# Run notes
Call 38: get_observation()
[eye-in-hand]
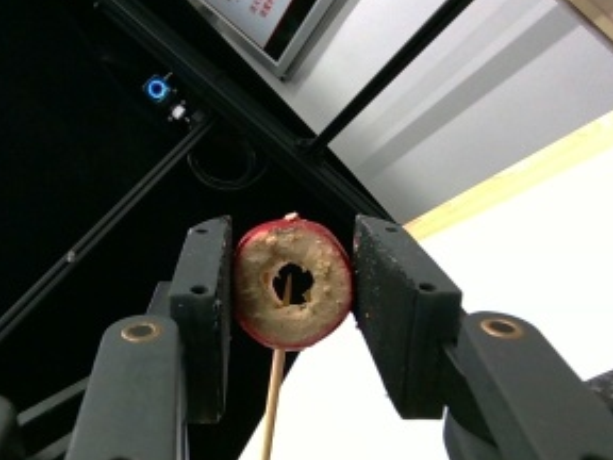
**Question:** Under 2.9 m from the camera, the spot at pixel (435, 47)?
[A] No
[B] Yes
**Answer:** [B] Yes

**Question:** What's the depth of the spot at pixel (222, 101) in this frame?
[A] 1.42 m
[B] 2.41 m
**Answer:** [A] 1.42 m

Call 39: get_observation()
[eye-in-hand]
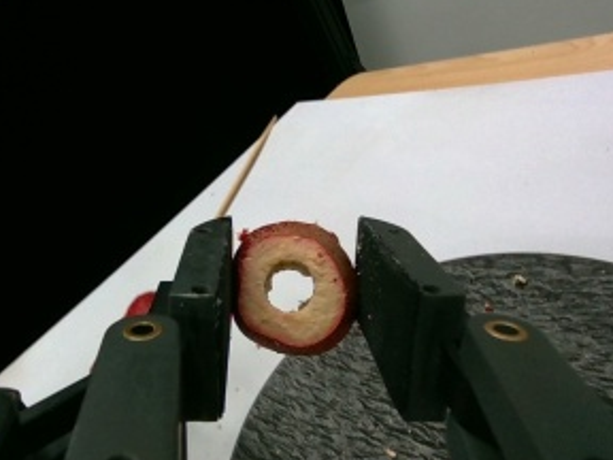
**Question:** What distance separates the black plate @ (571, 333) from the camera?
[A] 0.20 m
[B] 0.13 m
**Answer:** [A] 0.20 m

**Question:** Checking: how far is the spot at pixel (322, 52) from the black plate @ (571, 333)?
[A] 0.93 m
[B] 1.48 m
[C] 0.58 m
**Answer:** [B] 1.48 m

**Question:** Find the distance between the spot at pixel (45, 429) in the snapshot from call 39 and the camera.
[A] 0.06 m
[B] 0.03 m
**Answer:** [A] 0.06 m

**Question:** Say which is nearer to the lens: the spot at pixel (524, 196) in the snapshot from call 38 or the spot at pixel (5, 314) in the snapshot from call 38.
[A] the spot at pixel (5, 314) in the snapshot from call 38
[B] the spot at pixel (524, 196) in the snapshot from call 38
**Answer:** [B] the spot at pixel (524, 196) in the snapshot from call 38

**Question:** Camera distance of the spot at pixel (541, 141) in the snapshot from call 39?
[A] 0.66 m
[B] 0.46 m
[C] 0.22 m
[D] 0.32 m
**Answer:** [D] 0.32 m

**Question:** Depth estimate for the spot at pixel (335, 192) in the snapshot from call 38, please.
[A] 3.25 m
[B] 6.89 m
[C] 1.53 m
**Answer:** [C] 1.53 m

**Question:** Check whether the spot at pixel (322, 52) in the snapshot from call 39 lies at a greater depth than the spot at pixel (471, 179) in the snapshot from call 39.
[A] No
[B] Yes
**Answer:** [B] Yes

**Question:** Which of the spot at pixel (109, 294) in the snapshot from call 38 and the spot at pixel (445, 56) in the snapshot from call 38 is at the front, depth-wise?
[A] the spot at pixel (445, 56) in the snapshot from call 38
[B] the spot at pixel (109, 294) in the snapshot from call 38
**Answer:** [B] the spot at pixel (109, 294) in the snapshot from call 38

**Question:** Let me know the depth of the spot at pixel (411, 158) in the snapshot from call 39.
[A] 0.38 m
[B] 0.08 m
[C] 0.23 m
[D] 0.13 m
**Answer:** [A] 0.38 m

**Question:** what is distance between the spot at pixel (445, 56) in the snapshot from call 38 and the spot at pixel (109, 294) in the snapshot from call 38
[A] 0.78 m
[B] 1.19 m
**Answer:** [B] 1.19 m

